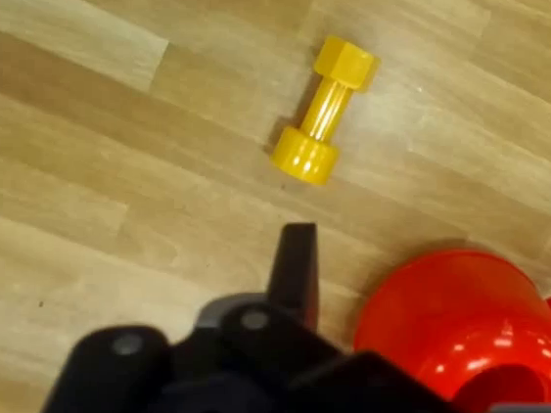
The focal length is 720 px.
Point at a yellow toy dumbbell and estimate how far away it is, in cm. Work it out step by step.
Location: (304, 156)
Edges: (295, 176), (356, 46)
Size in pixels = sqrt((356 - 295)^2 + (176 - 46)^2) = 144 px
Real size ≈ 6.7 cm
Distance = focal length * real size / size in pixels = 720 * 6.7 / 144 = 33.5 cm
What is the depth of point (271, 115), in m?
0.356
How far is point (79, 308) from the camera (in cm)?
35.7
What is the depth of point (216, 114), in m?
0.351
